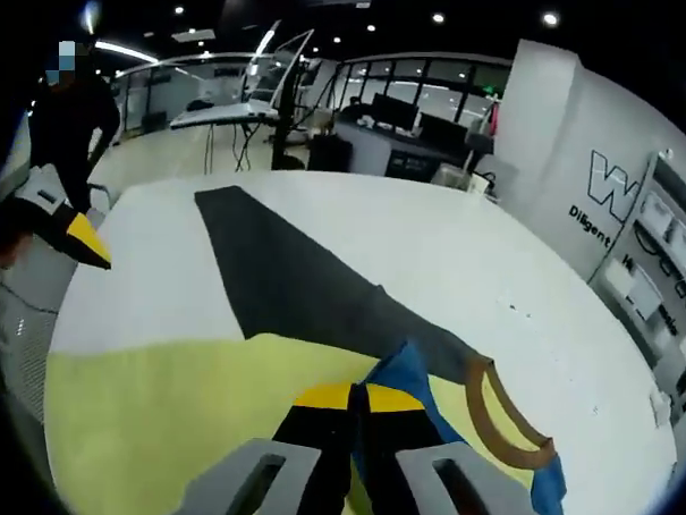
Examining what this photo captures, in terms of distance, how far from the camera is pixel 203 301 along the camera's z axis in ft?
0.636

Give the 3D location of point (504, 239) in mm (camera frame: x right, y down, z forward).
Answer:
(404, -51, 508)

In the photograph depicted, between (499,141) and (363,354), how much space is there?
8.528 ft

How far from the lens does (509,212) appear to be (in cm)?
193.2

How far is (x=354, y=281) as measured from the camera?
0.845ft

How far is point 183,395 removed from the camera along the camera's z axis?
121 mm

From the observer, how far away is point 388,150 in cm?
191.5

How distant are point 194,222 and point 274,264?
0.496 ft

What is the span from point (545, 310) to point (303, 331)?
15.93 inches

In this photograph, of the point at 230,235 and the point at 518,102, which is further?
the point at 518,102

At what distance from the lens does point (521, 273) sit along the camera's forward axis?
38.3 centimetres

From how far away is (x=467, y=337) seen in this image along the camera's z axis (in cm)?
22.3

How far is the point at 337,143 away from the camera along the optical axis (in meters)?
2.374

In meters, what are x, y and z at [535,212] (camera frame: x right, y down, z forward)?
(1.886, -0.483, 1.780)

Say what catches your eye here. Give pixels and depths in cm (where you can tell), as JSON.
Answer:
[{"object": "blue garment", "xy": [416, 387]}, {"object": "yellow template", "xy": [149, 420]}, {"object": "counter", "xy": [456, 251], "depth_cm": 38.0}]

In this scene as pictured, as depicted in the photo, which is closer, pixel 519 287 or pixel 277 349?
pixel 277 349

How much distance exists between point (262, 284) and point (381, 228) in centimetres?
21.8

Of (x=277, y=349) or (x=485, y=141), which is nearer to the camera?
(x=277, y=349)
